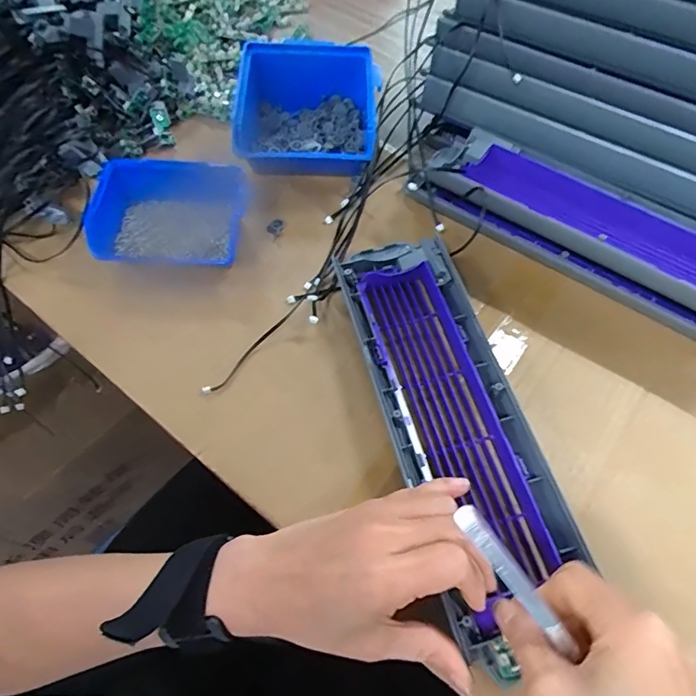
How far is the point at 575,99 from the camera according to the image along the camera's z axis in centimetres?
38.9

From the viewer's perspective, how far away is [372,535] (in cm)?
23.2

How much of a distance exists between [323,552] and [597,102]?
39.3cm

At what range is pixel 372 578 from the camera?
0.713 ft

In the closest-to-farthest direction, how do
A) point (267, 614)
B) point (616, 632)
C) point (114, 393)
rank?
point (616, 632), point (267, 614), point (114, 393)

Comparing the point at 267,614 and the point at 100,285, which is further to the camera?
the point at 100,285

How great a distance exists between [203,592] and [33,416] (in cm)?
49.3

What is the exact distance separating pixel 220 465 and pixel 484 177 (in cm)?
29.8

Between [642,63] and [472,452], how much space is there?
13.01 inches

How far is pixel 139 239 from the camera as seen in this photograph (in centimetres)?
37.6

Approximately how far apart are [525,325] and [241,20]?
0.494m

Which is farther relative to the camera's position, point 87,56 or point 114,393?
point 114,393

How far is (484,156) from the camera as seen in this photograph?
0.398 metres

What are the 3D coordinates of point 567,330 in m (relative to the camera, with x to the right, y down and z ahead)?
(0.171, -0.014, 0.376)

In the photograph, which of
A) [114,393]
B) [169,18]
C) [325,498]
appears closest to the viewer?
[325,498]

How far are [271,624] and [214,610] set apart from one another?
0.031 meters

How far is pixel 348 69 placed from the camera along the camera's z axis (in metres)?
0.457

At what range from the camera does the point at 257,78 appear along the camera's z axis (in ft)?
1.421

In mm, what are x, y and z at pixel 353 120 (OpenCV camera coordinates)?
(6, -220, 468)

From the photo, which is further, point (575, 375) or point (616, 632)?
point (575, 375)

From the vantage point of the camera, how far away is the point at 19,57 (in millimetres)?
399

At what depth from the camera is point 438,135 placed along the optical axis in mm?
464

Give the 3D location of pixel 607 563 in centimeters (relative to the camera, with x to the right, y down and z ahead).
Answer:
(15.2, 12.6, 28.4)
